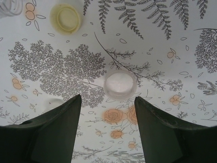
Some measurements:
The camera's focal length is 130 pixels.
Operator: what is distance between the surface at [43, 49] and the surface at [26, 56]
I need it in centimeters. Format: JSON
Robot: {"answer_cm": 2.5}
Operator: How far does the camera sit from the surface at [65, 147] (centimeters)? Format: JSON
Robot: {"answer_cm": 9.7}
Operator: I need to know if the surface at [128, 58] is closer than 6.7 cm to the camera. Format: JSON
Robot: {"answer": false}
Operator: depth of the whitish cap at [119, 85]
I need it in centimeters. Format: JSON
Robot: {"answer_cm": 17.7}
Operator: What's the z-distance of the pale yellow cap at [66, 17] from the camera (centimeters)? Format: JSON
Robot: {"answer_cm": 14.2}
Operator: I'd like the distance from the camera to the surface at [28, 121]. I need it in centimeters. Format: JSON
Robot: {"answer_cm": 7.9}
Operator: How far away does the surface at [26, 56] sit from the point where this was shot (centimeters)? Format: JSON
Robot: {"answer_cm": 16.3}
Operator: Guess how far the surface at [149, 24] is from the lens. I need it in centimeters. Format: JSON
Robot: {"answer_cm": 14.3}
